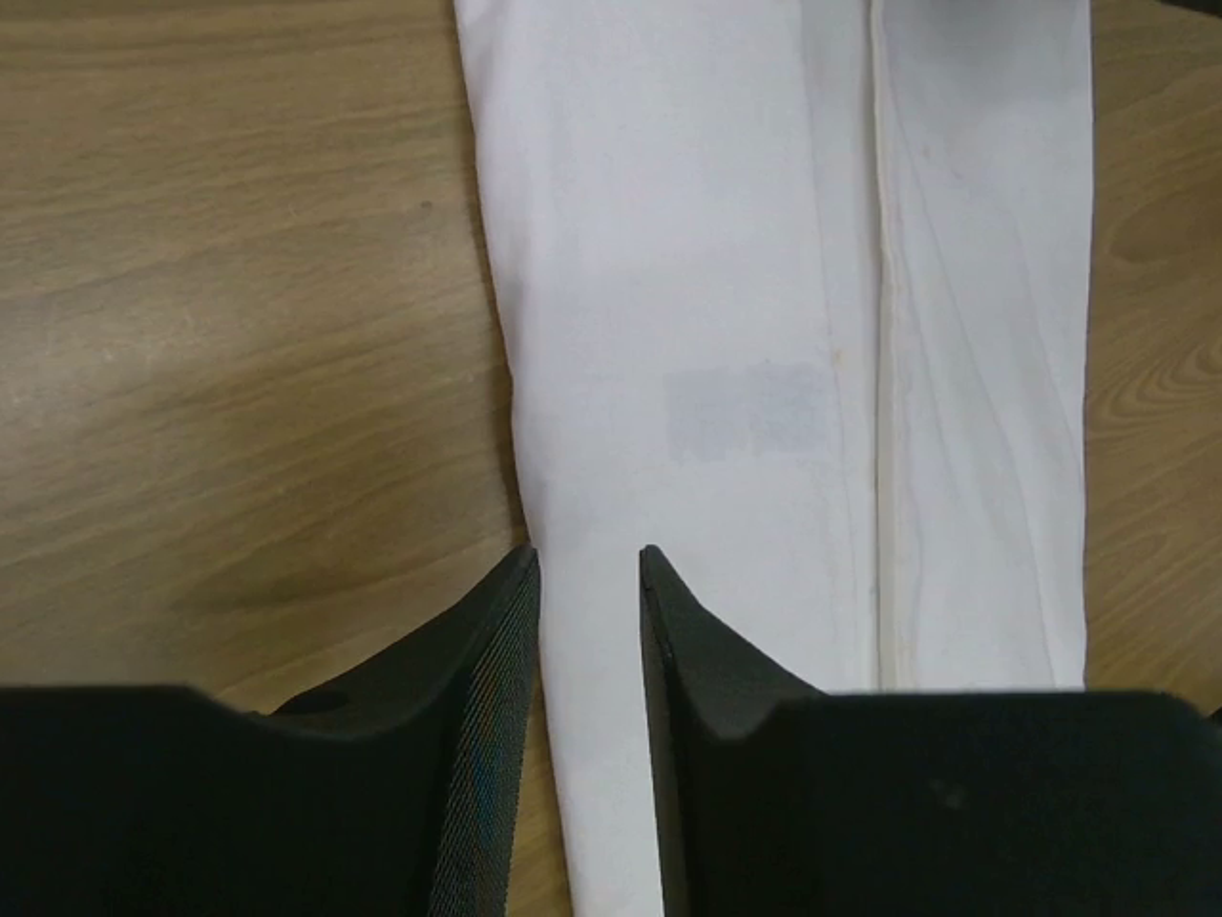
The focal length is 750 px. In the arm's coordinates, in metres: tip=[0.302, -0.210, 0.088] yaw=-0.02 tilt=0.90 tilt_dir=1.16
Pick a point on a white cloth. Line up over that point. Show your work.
White cloth: pixel (684, 167)
Spot straight below the gripper: (484, 517)
Error right in the image ≈ 0.061 m
Error up in the image ≈ 0.103 m
Image right, in the arm's axes = (cos(yaw), sin(yaw)) = (cos(-0.02), sin(-0.02)) = (1.000, -0.020)
Image up, in the arm's axes = (-sin(yaw), cos(yaw)) = (0.020, 1.000)
Move = error right · image right + error up · image up = 0.061 · (1.000, -0.020) + 0.103 · (0.020, 1.000) = (0.063, 0.102) m
Goal = tip + move = (0.302, -0.210) + (0.063, 0.102) = (0.365, -0.108) m
Length of the move = √(0.063² + 0.102²) = 0.120 m
Lined up already (within 0.02 m)? 0.120 ≥ 0.02, so no
